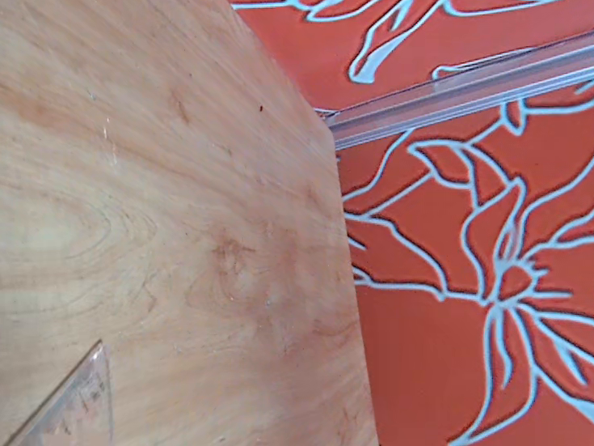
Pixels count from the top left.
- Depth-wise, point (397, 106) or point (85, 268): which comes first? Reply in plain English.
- Point (85, 268) is the nearer one.
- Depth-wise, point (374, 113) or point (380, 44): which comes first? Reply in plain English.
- Point (380, 44) is the nearer one.
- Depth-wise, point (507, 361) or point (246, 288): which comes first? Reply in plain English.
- Point (246, 288) is the nearer one.
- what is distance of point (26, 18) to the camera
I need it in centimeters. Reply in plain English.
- Roughly 14.9 cm from the viewpoint.
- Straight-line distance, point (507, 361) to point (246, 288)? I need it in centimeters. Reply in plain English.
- My estimate is 45.4 cm.
